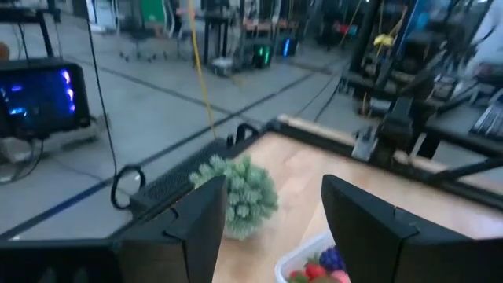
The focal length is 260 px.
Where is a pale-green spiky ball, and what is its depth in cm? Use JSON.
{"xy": [252, 196], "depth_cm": 39.9}
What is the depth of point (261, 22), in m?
4.939
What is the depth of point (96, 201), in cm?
162.3
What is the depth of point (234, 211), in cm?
40.4
